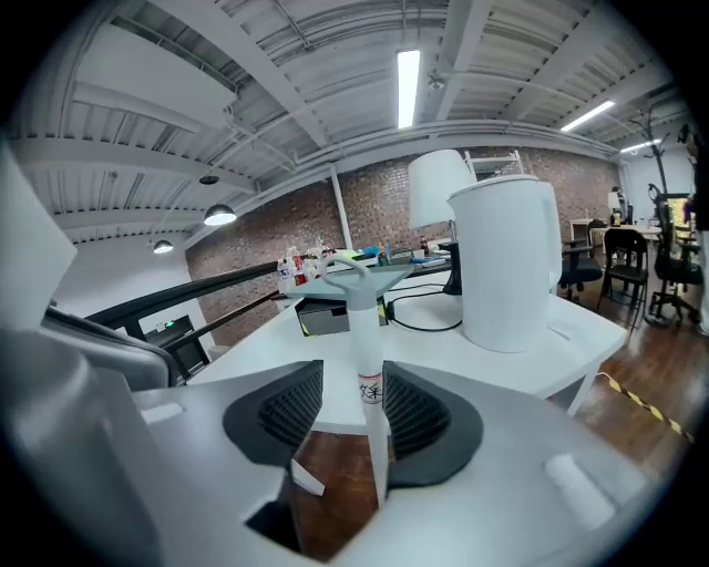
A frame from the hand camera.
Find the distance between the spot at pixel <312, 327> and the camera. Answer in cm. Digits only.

36.9

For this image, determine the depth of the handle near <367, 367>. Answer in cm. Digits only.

11.1

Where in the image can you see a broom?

Not in view.

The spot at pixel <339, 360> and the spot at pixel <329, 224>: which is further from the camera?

spot at pixel <329, 224>

